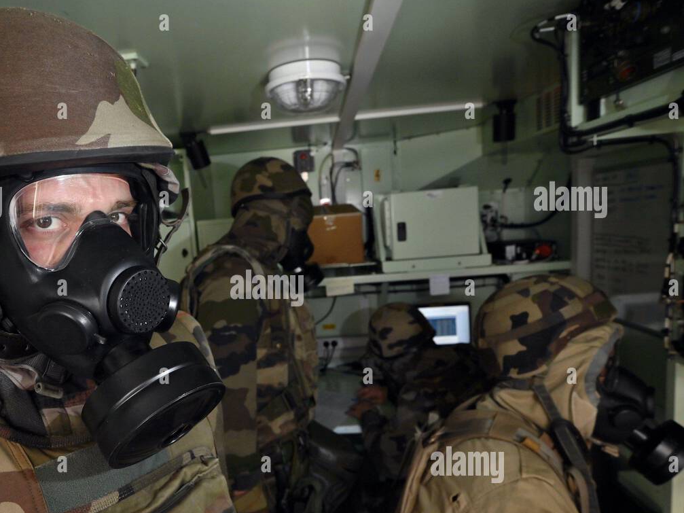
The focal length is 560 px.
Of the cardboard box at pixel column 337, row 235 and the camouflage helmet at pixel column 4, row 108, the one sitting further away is the cardboard box.
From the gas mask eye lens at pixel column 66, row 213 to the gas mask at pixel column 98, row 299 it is 104 mm.
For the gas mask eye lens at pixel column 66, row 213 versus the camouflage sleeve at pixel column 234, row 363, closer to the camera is the gas mask eye lens.
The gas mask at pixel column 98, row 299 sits 508 mm from the camera.
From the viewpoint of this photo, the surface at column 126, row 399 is 501 mm away.
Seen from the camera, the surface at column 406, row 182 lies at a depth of 1943 mm.
